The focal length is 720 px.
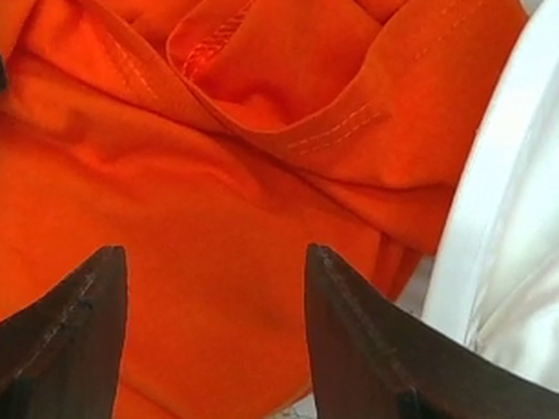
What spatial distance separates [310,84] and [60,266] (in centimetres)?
10.2

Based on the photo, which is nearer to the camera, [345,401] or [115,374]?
[345,401]

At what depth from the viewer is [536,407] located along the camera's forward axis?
72 millimetres

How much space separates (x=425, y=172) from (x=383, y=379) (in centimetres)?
16.1

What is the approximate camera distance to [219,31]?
0.779 ft

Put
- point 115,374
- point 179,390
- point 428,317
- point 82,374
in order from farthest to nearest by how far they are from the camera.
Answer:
1. point 179,390
2. point 428,317
3. point 115,374
4. point 82,374

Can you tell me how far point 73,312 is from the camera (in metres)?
0.103

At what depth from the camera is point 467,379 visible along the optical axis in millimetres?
83

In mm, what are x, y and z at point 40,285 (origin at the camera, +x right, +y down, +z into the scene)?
(-79, 25, 232)

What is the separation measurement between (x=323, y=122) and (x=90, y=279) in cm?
12.6

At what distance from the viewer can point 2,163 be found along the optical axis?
0.234m

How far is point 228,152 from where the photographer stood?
245 mm

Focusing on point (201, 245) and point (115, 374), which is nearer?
point (115, 374)

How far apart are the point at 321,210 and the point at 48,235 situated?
0.094 metres

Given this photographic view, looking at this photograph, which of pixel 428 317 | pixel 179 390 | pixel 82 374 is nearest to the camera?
pixel 82 374

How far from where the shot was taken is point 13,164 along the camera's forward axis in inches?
9.22

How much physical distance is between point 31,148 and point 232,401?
0.350 ft

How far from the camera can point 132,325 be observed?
0.234 metres

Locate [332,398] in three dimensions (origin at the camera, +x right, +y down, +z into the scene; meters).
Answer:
(0.008, 0.030, 0.116)

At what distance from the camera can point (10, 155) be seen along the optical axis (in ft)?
0.768

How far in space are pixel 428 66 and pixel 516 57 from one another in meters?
0.048

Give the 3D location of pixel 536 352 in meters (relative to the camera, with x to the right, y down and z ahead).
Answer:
(0.079, 0.044, 0.230)

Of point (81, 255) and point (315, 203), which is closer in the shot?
point (81, 255)
